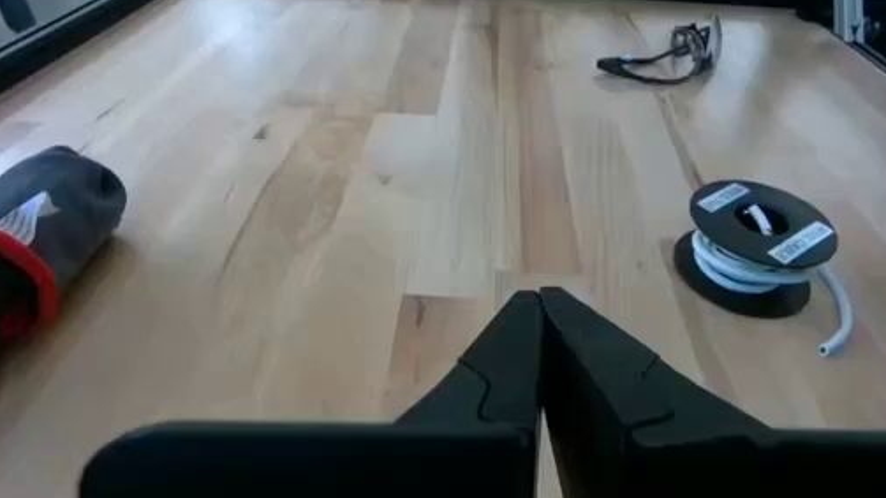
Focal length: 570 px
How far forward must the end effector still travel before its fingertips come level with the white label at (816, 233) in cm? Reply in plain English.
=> Moving straight along its axis, the tool tip reaches the level of the white label at (816, 233) after 15.5 cm.
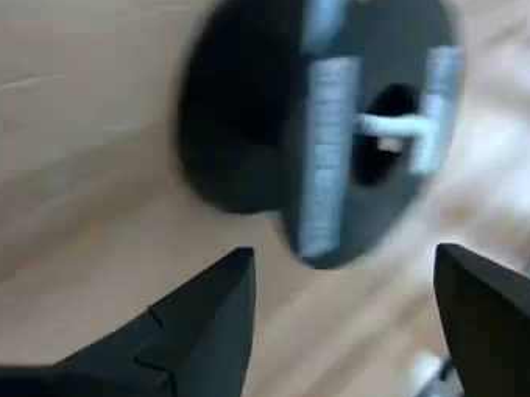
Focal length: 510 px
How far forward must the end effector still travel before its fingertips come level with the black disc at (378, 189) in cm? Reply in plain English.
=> Moving straight along its axis, the tool tip reaches the level of the black disc at (378, 189) after 2.1 cm.
